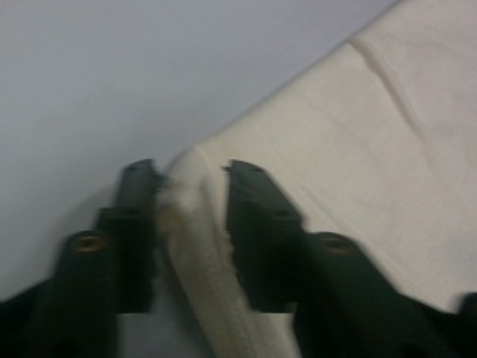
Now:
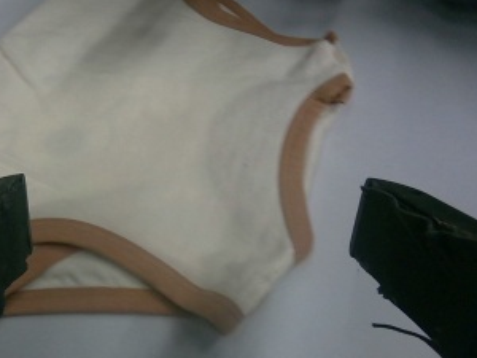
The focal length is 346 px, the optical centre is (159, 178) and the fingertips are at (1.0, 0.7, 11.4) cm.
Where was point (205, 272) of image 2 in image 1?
out of view
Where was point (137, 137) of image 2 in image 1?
out of view
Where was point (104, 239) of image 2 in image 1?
out of view
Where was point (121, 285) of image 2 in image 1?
out of view
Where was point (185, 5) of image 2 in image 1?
out of view
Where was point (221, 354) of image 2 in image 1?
out of view
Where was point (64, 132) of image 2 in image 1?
[476, 240]
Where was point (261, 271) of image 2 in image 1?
out of view
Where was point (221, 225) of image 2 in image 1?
out of view
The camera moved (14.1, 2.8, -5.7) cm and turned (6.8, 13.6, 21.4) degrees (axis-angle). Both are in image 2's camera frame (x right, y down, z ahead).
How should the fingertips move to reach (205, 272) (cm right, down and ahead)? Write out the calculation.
Match in image 1: out of view, so can't triangulate
Estimated depth ≈ 15.9 cm
Right of the camera = (x − centre x) × depth / focal length = (205 − 159) × 15.9 / 346 = 2.1 cm
Down from the camera = (y − centre y) × depth / focal length = (272 − 178) × 15.9 / 346 = 4.3 cm
From the fingertips = (right, down, depth) − fingertips = (2.1, 4.3, 15.9) − (1.0, 0.7, 11.4) = (1.1, 3.6, 4.5) cm
Between the fingers? no
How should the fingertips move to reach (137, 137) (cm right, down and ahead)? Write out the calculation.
Match in image 1: out of view, so can't triangulate
Estimated depth ≈ 20.0 cm
Right of the camera = (x − centre x) × depth / focal length = (137 − 159) × 20.0 / 346 = -1.3 cm
Down from the camera = (y − centre y) × depth / focal length = (137 − 178) × 20.0 / 346 = -2.4 cm
From the fingertips = (right, down, depth) − fingertips = (-1.3, -2.4, 20.0) − (1.0, 0.7, 11.4) = (-2.3, -3.1, 8.6) cm
Between the fingers? no
